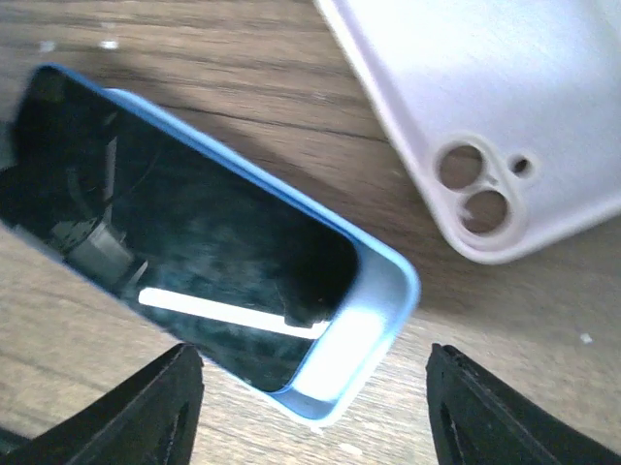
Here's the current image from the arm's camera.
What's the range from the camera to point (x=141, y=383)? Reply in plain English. Its depth is about 7.2 cm.
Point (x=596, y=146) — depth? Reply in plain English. 12.0 cm, roughly.
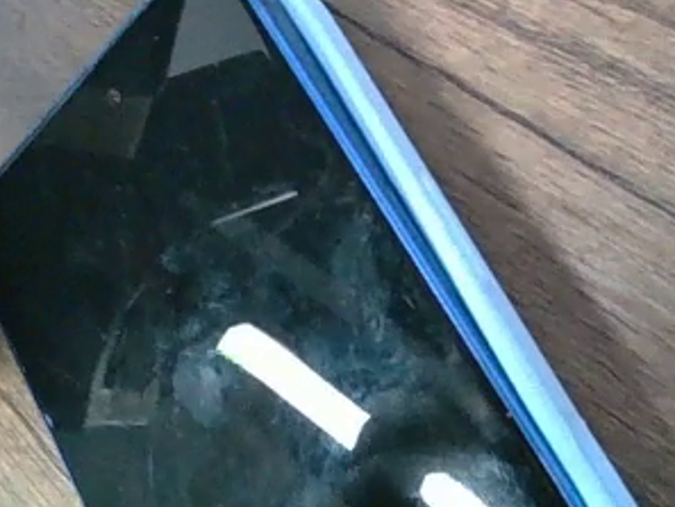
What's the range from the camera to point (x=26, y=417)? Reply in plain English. Its depth is about 17.5 cm.
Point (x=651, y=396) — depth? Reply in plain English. 10.7 cm, roughly.
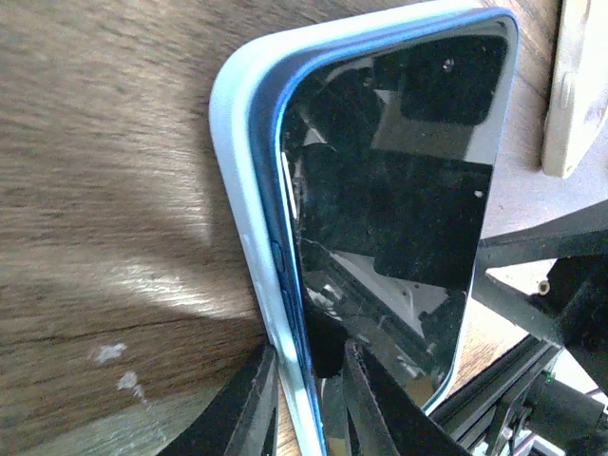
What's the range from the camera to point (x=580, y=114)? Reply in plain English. Its depth is about 18.9 cm.
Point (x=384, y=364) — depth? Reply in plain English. 11.0 cm, roughly.
